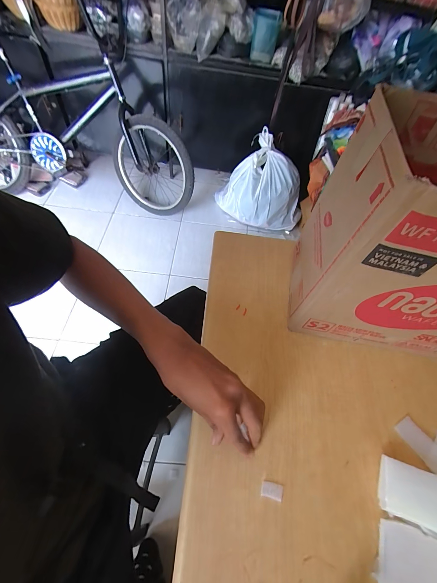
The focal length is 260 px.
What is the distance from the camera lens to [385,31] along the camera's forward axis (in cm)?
112.4

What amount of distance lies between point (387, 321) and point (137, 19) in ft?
4.736

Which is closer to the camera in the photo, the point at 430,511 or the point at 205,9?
the point at 430,511

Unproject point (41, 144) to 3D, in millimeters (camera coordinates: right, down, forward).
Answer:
(-867, -719, 1257)

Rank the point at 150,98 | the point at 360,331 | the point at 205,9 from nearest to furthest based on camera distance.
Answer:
the point at 360,331
the point at 205,9
the point at 150,98

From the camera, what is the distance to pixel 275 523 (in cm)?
27.1

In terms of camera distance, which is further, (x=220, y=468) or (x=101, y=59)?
(x=101, y=59)

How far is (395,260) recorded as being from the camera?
0.234m

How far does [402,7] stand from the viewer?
1013 mm

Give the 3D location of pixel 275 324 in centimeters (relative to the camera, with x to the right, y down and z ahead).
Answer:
(8.9, 5.1, 39.6)

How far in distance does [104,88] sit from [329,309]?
139.3 cm

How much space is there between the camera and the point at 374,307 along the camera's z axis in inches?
11.96

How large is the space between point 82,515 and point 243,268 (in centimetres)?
43.0

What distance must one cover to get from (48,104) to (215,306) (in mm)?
1588

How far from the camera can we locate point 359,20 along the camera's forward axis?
100.8 cm

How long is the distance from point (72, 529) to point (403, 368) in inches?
20.10

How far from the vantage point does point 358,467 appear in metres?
0.306

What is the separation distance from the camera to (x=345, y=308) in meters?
0.317

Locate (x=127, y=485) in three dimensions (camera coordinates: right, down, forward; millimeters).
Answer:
(-152, 323, 429)

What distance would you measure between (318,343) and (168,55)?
148.8 cm

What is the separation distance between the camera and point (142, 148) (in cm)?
136.1

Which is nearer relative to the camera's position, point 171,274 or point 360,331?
point 360,331

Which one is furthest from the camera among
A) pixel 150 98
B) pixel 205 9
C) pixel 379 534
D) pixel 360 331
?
pixel 150 98
